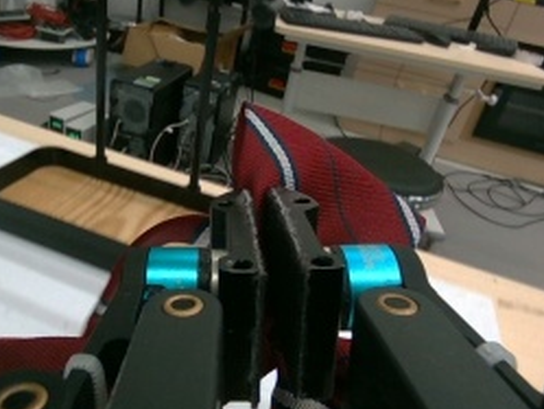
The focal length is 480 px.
The distance from the camera to the spot at (505, 243) comes out to 195 cm.
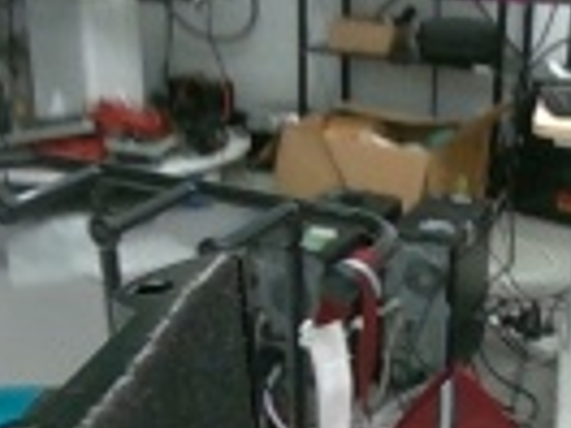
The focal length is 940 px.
The distance from the camera to the spot at (443, 157) comes out to 267 cm.
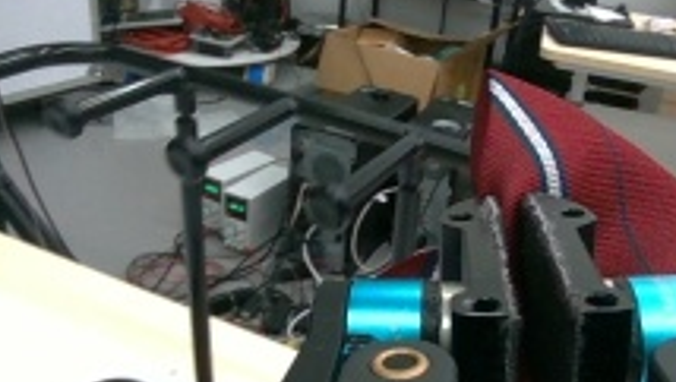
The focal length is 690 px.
The distance from the camera to the spot at (33, 17) comes out to 222 cm.
